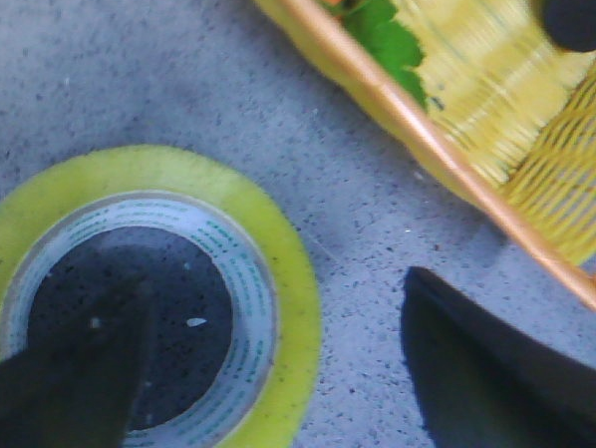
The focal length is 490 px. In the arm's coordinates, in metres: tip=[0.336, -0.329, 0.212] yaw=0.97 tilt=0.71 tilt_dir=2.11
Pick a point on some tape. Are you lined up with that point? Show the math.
Tape: at (169, 189)
Going straight down, the gripper lands at: (194, 326)
Offset right in the picture ≈ -0.021 m
Offset up in the picture ≈ 0.043 m
Picture right, in the arm's axes = (cos(yaw), sin(yaw)) = (cos(0.97), sin(0.97)) = (0.565, 0.825)
Picture up, in the arm's axes = (-sin(yaw), cos(yaw)) = (-0.825, 0.565)
Move = offset right × picture right + offset up × picture up = -0.021 × (0.565, 0.825) + 0.043 × (-0.825, 0.565) = (-0.047, 0.007) m
Target = tip + move = (0.336, -0.329) + (-0.047, 0.007) = (0.289, -0.322) m
Distance to move = √((-0.047)² + 0.007²) = 0.048 m
Lined up (within 0.02 m)? 0.048 ≥ 0.02, so no
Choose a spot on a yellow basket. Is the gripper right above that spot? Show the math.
Yellow basket: at (506, 133)
Going straight down, the gripper lands at: (194, 326)
Offset right in the picture ≈ 0.170 m
Offset up in the picture ≈ 0.111 m
Picture right, in the arm's axes = (cos(yaw), sin(yaw)) = (cos(0.97), sin(0.97)) = (0.565, 0.825)
Picture up, in the arm's axes = (-sin(yaw), cos(yaw)) = (-0.825, 0.565)
Move = offset right × picture right + offset up × picture up = 0.170 × (0.565, 0.825) + 0.111 × (-0.825, 0.565) = (0.004, 0.203) m
Target = tip + move = (0.336, -0.329) + (0.004, 0.203) = (0.340, -0.126) m
Distance to move = √(0.004² + 0.203²) = 0.203 m
Lined up (within 0.02 m)? 0.203 ≥ 0.02, so no
